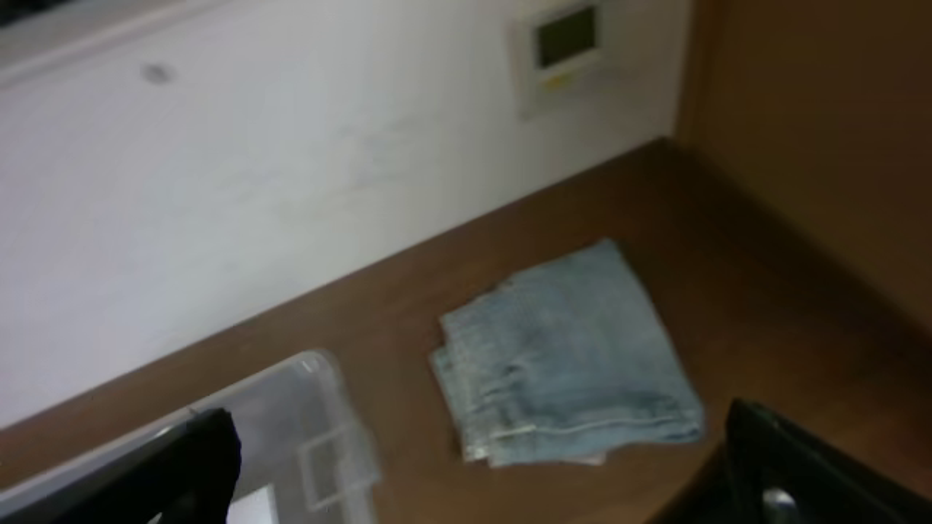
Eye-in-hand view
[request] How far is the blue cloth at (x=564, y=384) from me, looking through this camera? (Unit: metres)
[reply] 0.473 meters
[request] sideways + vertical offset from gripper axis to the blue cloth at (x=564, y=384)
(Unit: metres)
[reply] 0.100 meters to the right, then 0.239 meters down
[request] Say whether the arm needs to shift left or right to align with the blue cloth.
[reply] right
